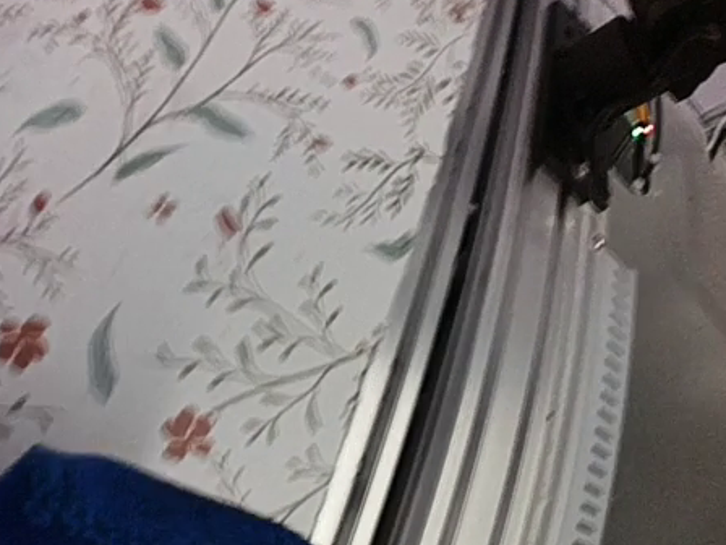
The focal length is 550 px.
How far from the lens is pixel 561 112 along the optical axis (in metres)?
0.353

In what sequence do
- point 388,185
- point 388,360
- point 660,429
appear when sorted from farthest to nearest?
1. point 660,429
2. point 388,185
3. point 388,360

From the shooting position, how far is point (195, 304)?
7.38 inches

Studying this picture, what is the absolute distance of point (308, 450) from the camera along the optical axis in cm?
19.5

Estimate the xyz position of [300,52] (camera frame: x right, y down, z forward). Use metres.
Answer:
(-0.029, -0.105, 0.248)

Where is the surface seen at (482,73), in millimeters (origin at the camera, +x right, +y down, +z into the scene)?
(74, -124, 324)

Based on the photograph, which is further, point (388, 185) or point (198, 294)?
point (388, 185)

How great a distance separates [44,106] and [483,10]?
29.5 centimetres

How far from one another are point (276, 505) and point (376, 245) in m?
0.115

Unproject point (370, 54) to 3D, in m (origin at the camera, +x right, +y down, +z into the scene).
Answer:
(0.004, -0.114, 0.274)

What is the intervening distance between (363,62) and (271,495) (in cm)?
20.8

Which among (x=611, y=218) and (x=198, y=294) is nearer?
(x=198, y=294)

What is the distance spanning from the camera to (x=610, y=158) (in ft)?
1.192

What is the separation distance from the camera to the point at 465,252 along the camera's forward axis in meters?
0.269

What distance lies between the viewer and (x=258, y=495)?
17.9cm

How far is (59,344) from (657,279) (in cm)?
38.4

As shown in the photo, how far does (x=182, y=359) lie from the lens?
0.179 metres

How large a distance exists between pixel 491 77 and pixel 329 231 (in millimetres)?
176

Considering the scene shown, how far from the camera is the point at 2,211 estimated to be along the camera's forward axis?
6.21 inches

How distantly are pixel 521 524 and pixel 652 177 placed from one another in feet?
1.043

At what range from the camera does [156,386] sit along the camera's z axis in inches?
6.75

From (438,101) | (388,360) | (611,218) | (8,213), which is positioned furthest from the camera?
(611,218)

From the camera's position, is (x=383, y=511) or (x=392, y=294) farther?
(x=392, y=294)
